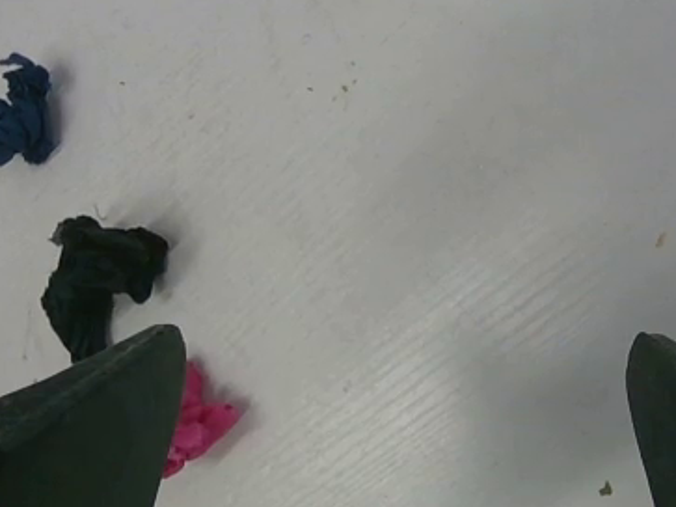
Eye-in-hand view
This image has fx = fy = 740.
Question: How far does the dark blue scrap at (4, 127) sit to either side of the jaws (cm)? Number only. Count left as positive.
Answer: 15.8

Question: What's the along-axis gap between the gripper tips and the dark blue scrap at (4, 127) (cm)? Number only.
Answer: 13.7

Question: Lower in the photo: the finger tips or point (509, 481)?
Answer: point (509, 481)

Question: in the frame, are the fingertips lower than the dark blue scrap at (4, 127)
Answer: yes

